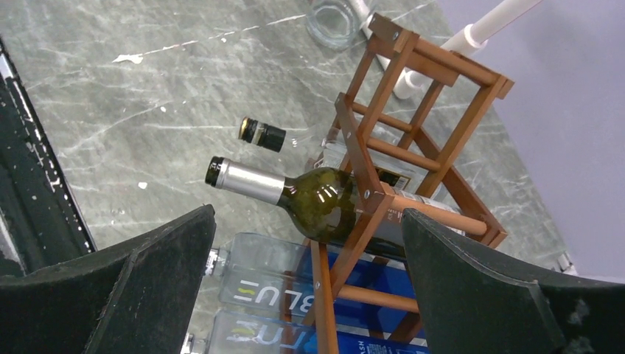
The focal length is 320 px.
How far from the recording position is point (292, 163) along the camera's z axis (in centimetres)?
47.6

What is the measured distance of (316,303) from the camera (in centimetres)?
28.7

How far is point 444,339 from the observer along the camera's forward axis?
3.80 inches

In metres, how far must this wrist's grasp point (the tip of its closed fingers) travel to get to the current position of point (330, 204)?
0.149

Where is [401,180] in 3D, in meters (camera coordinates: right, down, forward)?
(0.106, 0.006, 0.407)

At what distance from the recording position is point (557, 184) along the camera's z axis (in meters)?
0.598

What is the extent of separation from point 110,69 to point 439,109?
1.741ft

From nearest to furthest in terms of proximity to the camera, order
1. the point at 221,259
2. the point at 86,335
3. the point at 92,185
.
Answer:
the point at 86,335
the point at 221,259
the point at 92,185

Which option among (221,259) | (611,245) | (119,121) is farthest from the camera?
(611,245)

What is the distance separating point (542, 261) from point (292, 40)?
1.994 ft

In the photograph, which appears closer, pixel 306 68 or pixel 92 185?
pixel 92 185

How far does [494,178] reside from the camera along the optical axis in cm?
60.2

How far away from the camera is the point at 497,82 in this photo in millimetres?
315

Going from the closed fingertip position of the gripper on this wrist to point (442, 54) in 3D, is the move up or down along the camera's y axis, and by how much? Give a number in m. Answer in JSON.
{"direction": "up", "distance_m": 0.135}

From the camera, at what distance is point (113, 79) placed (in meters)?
0.420

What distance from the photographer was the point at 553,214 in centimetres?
62.6

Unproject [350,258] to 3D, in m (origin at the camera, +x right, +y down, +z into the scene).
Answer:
(0.028, 0.071, 0.275)

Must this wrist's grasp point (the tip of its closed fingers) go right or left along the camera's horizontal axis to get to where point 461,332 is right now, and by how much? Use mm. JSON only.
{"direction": "right", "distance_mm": 44}

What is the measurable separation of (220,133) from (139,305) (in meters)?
0.383

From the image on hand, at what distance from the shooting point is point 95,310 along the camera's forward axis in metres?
0.072

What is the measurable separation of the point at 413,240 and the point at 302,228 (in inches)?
7.17

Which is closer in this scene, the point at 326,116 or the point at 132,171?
the point at 132,171

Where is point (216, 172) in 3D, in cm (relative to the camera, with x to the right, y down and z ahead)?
(-8.9, -0.3, 27.9)

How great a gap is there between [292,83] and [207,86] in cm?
12.9

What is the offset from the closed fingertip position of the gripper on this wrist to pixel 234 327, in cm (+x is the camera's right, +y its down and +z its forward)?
(-6.7, 11.3, 12.8)

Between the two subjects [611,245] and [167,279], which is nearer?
[167,279]

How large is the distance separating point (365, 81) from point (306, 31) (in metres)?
0.130
